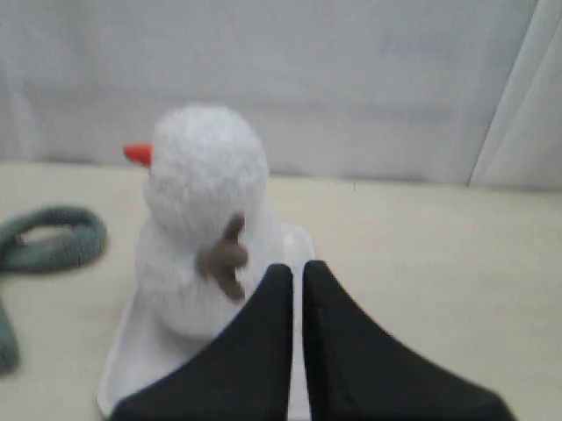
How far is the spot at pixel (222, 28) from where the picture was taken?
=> It's about 61.5 cm away.
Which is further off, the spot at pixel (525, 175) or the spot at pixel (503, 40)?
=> the spot at pixel (525, 175)
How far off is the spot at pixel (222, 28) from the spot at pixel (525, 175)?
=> Straight line: 54.6 cm.
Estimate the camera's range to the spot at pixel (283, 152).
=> Depth: 71.5 cm.
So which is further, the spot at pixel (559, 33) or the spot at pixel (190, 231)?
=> The farther one is the spot at pixel (559, 33).
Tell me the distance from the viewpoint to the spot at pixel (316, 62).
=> About 64.4 cm.
